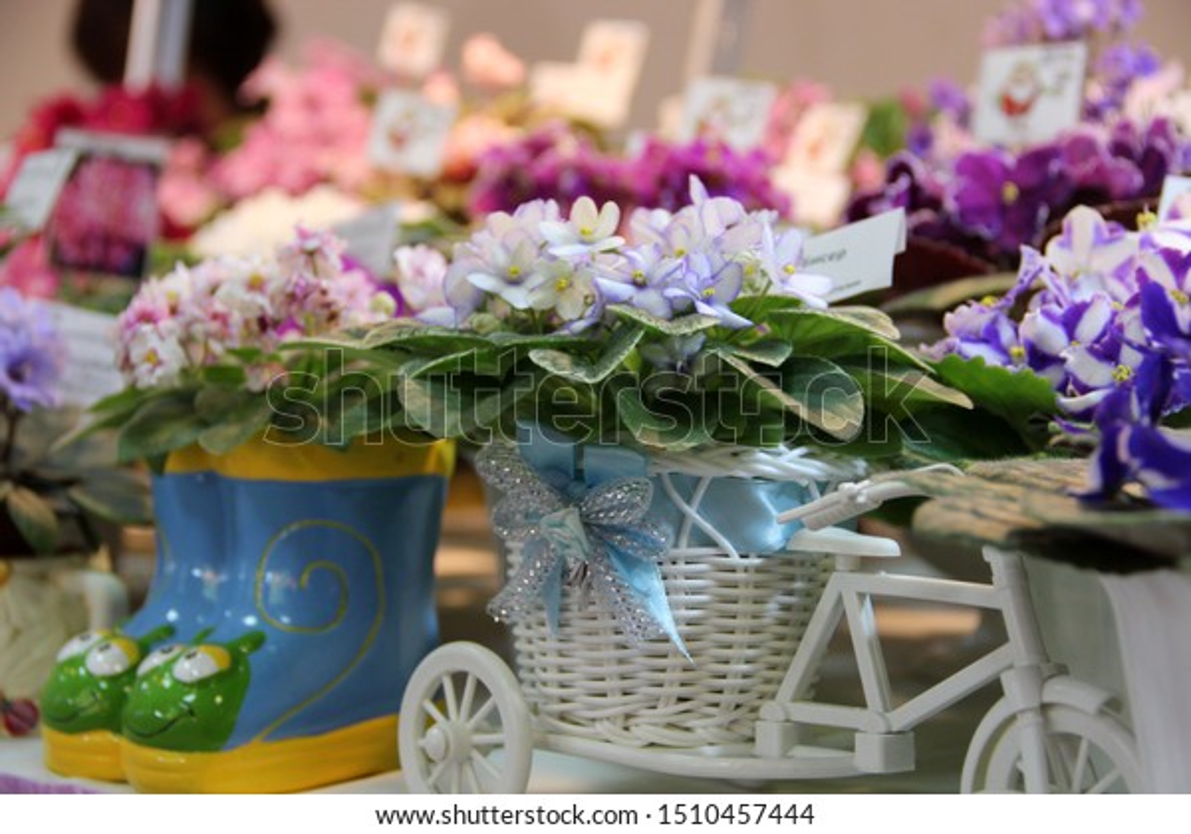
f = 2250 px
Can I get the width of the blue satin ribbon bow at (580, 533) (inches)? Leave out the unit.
3.0
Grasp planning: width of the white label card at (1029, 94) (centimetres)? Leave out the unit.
7.1
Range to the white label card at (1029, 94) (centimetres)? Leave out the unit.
117.9
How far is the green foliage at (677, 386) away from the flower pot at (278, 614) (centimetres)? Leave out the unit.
20.8
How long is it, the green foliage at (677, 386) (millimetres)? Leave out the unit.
251
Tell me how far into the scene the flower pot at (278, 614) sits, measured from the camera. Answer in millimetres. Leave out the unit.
925
